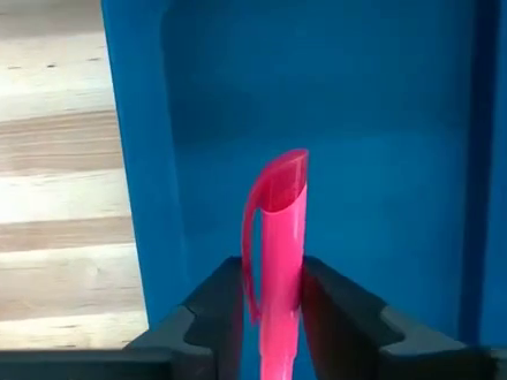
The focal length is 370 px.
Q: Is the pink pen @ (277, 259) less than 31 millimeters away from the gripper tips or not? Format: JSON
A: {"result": true}
